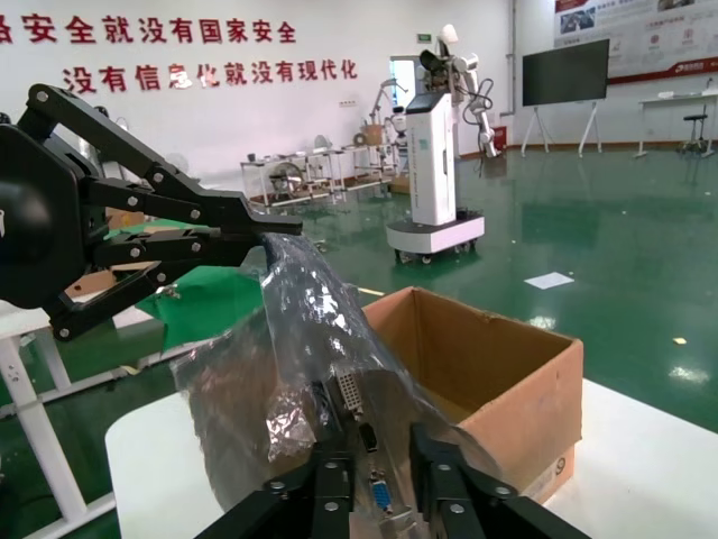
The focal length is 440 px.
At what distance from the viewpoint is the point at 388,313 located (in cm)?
58.4

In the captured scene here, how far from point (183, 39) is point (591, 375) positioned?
6027mm

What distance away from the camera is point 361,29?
6502 mm

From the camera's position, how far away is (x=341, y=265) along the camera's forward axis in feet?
11.633

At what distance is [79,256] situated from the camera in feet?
0.638

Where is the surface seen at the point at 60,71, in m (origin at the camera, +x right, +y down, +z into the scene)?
(-3.515, -2.344, 5.070)

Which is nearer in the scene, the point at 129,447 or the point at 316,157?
the point at 129,447

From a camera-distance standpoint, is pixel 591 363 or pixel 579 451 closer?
pixel 579 451

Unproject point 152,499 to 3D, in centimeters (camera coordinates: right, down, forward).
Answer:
(-24.9, 26.9, 51.7)

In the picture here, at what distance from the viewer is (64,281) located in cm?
19.7

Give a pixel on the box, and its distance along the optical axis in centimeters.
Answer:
[494,371], 52.0 centimeters

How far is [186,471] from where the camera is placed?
1.818 feet

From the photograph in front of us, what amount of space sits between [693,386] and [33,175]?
6.840ft

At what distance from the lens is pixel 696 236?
10.222 feet

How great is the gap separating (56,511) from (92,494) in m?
0.112

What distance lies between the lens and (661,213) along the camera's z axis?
3722 mm

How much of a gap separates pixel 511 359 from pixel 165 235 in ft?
1.319

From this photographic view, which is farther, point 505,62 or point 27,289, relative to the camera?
point 505,62

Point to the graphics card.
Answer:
[357, 407]
